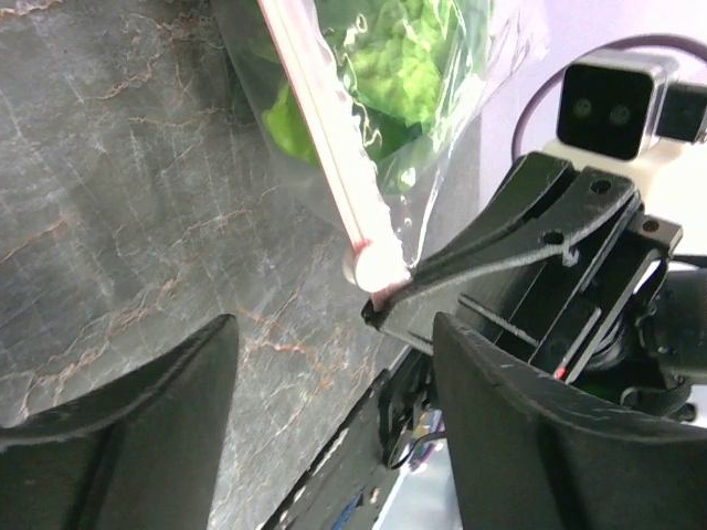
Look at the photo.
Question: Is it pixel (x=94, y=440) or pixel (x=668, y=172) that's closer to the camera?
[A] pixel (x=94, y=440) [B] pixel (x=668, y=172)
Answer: A

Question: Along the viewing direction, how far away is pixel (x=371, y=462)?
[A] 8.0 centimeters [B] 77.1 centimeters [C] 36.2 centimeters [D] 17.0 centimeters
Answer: C

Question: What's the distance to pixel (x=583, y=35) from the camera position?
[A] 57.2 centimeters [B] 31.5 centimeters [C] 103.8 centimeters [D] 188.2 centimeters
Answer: A

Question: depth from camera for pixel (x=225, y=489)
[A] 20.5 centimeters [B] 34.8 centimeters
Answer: A

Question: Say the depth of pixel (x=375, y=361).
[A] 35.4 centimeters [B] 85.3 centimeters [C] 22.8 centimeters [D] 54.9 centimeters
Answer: A

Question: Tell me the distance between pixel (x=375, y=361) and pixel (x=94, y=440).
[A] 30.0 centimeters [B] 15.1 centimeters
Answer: A

